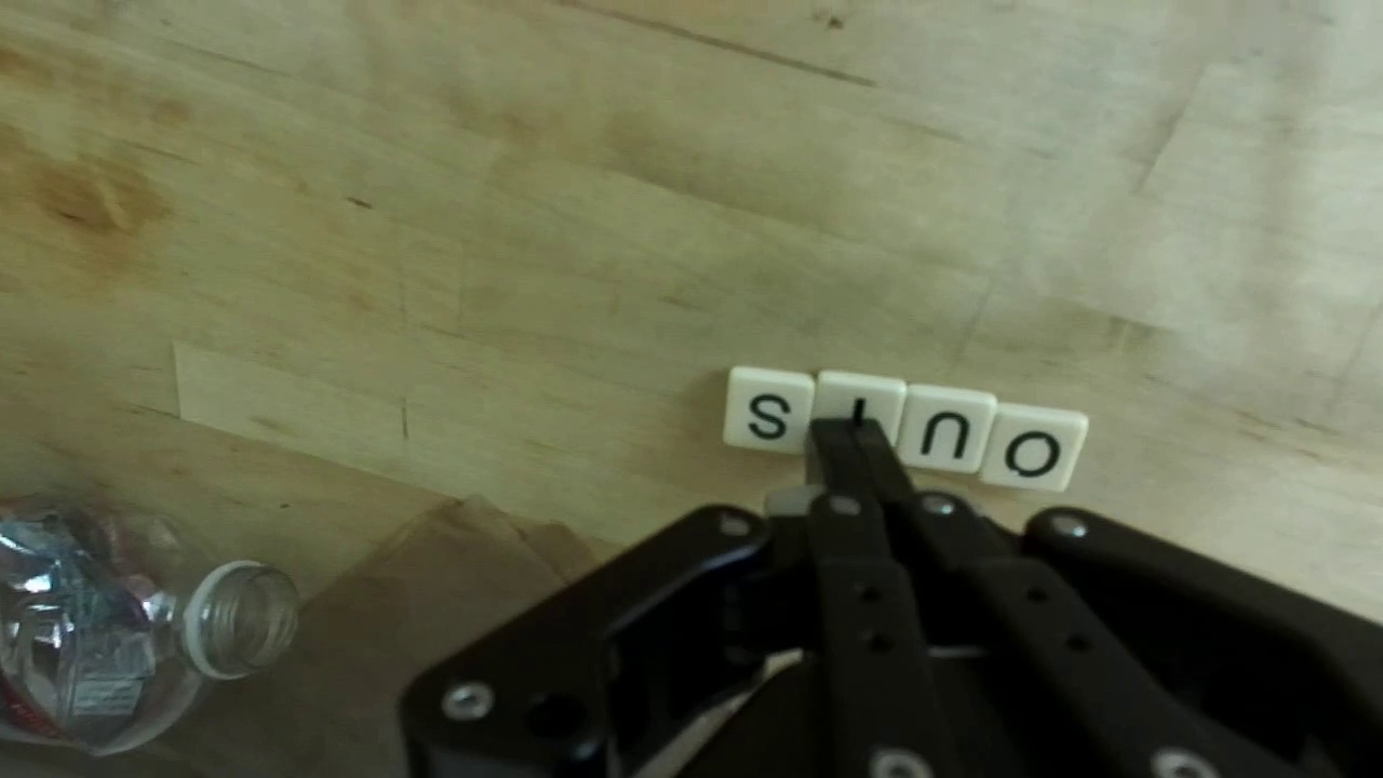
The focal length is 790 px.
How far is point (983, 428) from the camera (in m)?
0.167
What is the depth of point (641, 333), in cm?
17.2
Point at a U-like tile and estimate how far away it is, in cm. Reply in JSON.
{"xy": [947, 428], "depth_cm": 16.8}
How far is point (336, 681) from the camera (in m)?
0.241
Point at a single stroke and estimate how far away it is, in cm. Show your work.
Location: (860, 391)
Edge pixels: (817, 395), (901, 412)
Apparent size = √((901 − 817)² + (412 − 395)²) = 86 px
True size ≈ 1.8 cm
Depth = focal length × true size ÷ apparent size = 790 × 1.8 ÷ 86 = 16.5 cm
